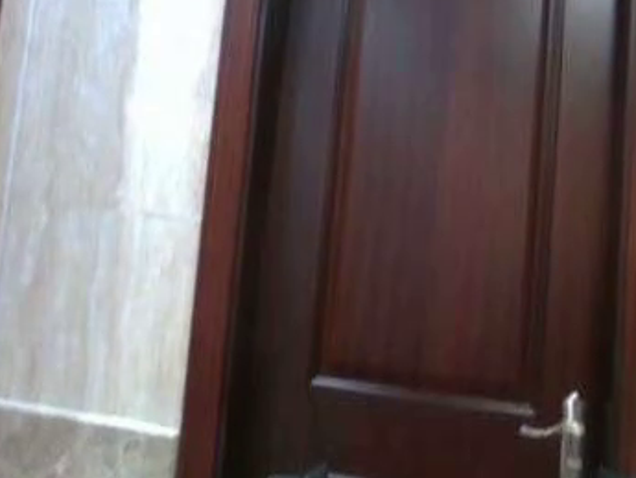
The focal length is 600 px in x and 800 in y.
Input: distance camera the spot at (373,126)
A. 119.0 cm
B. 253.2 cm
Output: A
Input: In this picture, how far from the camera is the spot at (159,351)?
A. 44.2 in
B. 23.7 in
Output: A
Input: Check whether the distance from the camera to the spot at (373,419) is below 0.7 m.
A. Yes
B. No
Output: B
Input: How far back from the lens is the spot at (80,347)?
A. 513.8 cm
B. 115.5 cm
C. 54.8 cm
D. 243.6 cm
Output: B
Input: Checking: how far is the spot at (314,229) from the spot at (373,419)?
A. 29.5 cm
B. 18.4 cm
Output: A
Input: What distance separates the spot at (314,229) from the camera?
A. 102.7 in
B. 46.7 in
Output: B
